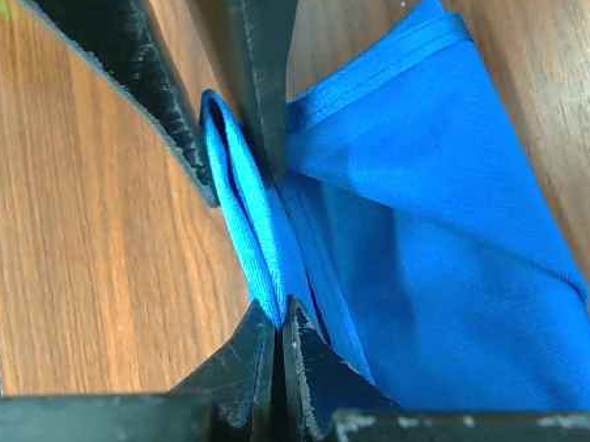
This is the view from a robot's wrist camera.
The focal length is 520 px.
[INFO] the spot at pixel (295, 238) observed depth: 14.8 cm
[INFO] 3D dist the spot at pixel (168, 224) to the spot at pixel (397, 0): 11.7 cm
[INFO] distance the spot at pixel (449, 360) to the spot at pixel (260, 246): 6.5 cm
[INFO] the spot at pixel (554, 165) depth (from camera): 14.2 cm
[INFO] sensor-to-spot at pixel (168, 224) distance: 20.8 cm
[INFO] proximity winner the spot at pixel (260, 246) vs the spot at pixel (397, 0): the spot at pixel (260, 246)
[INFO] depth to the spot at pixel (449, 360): 14.6 cm
